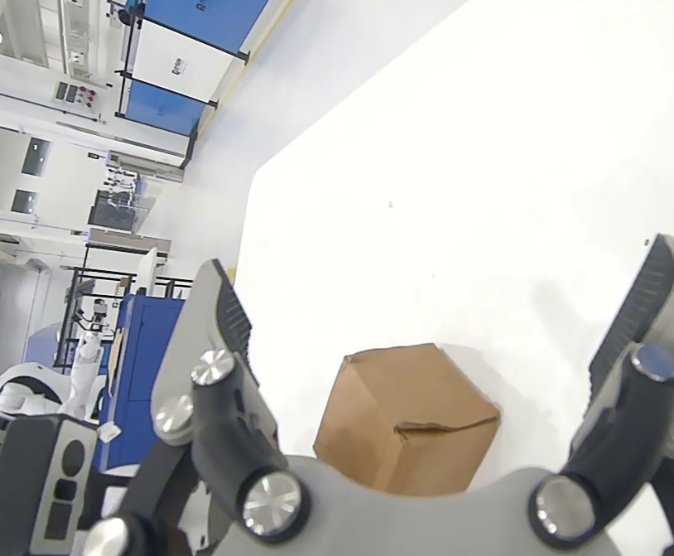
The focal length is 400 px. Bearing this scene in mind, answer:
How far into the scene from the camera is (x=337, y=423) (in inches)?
10.15

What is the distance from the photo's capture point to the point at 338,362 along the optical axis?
44.9cm

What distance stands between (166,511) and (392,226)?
0.343 m

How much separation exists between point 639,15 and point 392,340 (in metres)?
0.308

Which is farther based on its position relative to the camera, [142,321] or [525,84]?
[142,321]

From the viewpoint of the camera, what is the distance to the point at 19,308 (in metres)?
5.889

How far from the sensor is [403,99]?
41.3 centimetres

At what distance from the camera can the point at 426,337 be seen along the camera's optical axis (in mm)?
332

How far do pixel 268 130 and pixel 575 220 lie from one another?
3437 mm

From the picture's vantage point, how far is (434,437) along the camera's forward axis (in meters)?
0.218

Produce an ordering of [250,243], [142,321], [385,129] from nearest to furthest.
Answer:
[385,129] < [250,243] < [142,321]

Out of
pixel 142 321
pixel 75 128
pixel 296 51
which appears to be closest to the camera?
pixel 142 321

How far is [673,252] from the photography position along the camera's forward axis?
0.074 metres

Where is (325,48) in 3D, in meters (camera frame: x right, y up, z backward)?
(-0.072, 1.538, -2.563)

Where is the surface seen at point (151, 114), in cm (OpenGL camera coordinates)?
(-252.3, 224.3, -565.7)

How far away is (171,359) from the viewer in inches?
3.85

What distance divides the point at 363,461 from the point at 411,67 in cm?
38.0

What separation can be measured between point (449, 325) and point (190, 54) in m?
5.285

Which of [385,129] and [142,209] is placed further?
[142,209]

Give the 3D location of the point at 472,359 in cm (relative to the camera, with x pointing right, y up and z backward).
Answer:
(10.1, -5.9, -28.6)

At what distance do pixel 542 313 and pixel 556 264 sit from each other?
3.2 centimetres

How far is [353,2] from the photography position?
2313mm

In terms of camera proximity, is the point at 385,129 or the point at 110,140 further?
the point at 110,140
